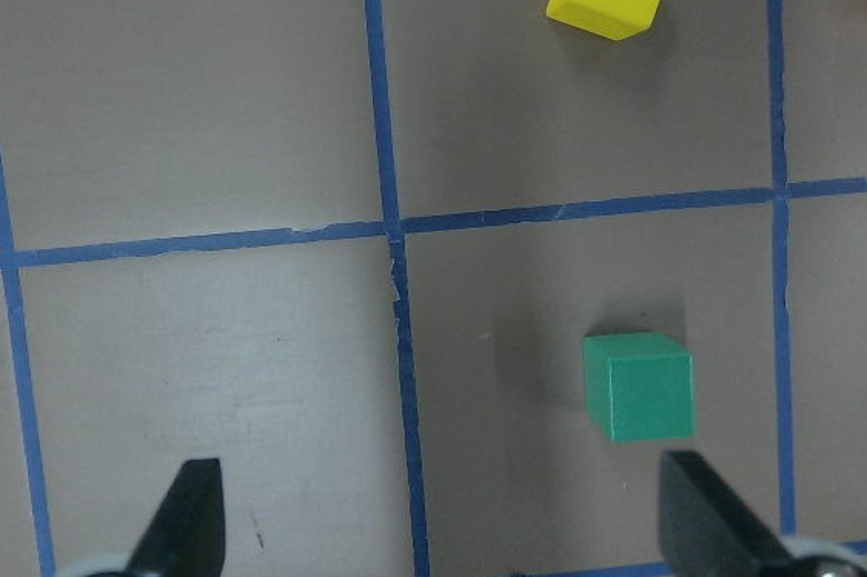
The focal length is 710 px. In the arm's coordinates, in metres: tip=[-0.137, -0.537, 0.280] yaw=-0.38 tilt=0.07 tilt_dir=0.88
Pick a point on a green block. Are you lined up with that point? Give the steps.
Green block: pixel (638, 373)
Where the gripper would land: (393, 286)
Error right in the picture ≈ 0.135 m
Error up in the picture ≈ -0.044 m
Picture right, in the arm's axes = (cos(yaw), sin(yaw)) = (cos(-0.38), sin(-0.38)) = (0.929, -0.371)
Picture up, in the arm's axes = (-sin(yaw), cos(yaw)) = (0.371, 0.929)
Move = error right × picture right + error up × picture up = 0.135 × (0.929, -0.371) + (-0.044) × (0.371, 0.929) = (0.109, -0.091) m
Target = tip + move = (-0.137, -0.537) + (0.109, -0.091) = (-0.028, -0.628) m
Length of the move = √(0.109² + (-0.091)²) = 0.142 m
Lined up (within 0.02 m)? 0.142 ≥ 0.02, so no
